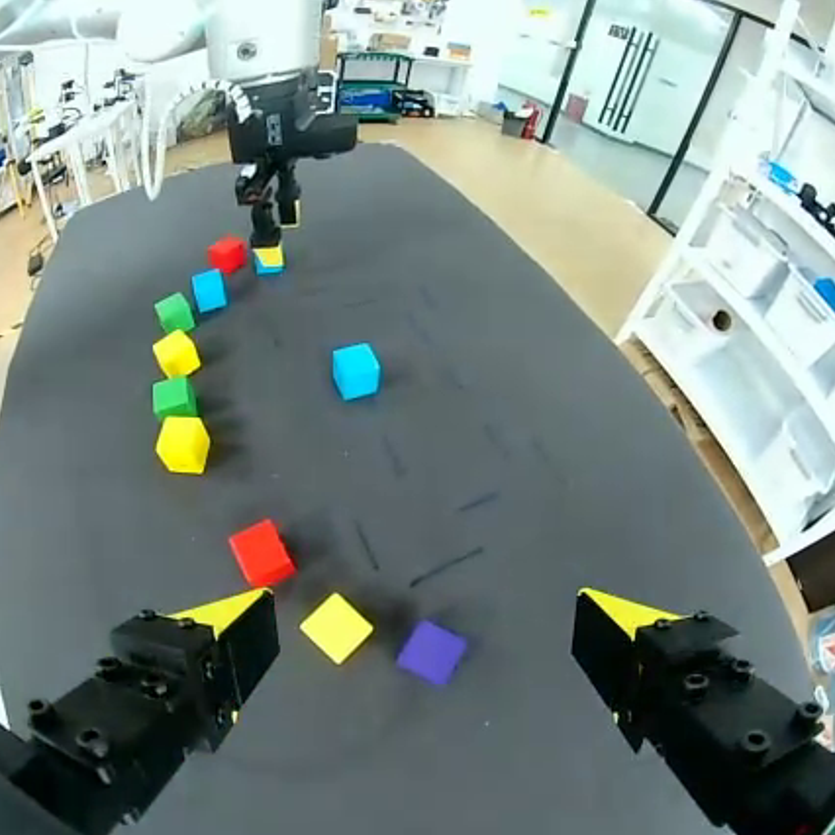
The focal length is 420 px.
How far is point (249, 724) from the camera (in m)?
0.194
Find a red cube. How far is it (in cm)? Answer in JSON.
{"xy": [259, 551], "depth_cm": 22.6}
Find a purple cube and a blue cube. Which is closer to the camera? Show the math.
Purple cube: at (434, 649), depth ≈ 21.5 cm
Blue cube: at (355, 365), depth ≈ 31.3 cm
Comparison: 21.5 < 31.3
Answer: purple cube
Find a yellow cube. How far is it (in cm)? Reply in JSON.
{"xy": [334, 626], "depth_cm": 21.2}
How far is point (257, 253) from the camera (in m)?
0.374
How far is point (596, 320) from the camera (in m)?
1.669
